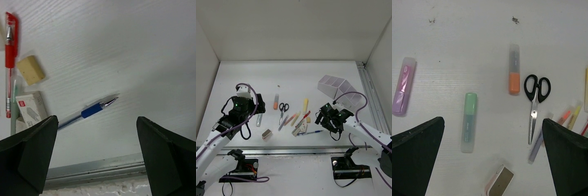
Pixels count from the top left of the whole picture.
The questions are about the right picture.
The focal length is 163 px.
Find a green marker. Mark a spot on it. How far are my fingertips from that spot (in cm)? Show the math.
Where the fingertips would meet: pixel (492, 120), depth ~ 14.9 cm
Green marker: pixel (468, 122), depth ~ 32.1 cm
Ahead = object depth - fingertip depth = 32.1 - 14.9 = 17.2 cm
Right of the fingertips ~ -5.2 cm
Down from the fingertips ~ 2.4 cm
Distance = sqrt(ahead**2 + right**2 + down**2) = sqrt(17.2**2 + (-5.2)**2 + 2.4**2) = 18.1 cm
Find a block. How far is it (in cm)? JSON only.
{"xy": [500, 181], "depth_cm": 29.1}
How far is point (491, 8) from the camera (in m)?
0.401
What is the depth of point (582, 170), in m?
0.079
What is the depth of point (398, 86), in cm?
31.2
